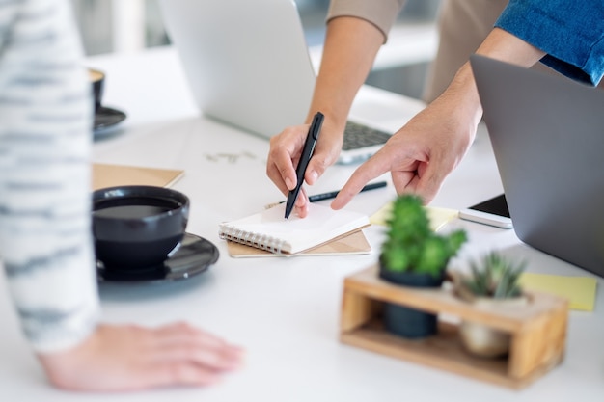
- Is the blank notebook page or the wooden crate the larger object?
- The wooden crate
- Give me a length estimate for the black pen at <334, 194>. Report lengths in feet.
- 0.5 ft
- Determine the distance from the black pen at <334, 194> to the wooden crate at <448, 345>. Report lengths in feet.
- 1.4 ft
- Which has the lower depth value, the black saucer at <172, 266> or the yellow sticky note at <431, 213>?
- The black saucer
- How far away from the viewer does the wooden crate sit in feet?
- 3.9 ft
